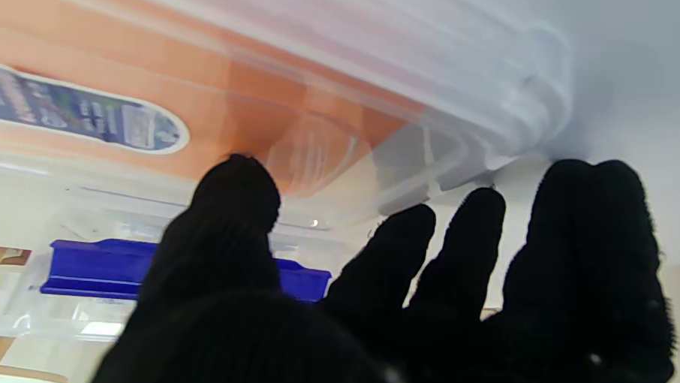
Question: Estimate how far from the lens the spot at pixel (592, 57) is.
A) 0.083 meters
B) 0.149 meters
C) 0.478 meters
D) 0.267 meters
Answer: A

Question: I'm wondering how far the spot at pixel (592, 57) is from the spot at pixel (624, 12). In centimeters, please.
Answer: 1.3 centimeters.

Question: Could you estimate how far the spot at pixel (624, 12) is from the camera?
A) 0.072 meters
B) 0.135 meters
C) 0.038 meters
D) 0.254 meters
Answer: A

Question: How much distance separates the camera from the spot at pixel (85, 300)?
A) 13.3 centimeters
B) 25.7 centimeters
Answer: B

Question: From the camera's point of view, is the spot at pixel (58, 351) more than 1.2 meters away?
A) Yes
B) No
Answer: B

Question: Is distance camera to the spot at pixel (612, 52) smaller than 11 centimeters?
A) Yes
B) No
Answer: A

